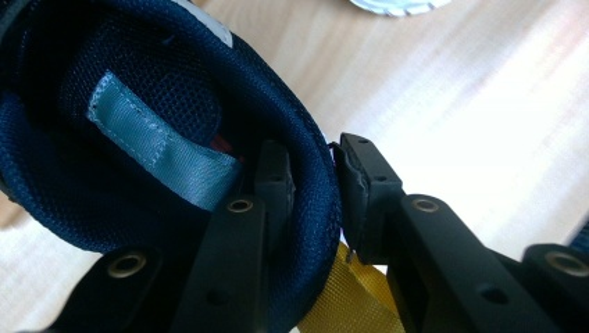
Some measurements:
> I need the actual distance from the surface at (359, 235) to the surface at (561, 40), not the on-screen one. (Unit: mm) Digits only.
249
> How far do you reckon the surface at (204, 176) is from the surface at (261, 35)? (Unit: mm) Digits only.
142
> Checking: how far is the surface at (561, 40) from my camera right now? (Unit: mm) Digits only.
218
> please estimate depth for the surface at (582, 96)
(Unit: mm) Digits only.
218
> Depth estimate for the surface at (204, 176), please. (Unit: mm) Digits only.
103
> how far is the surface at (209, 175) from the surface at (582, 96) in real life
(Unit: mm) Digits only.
271
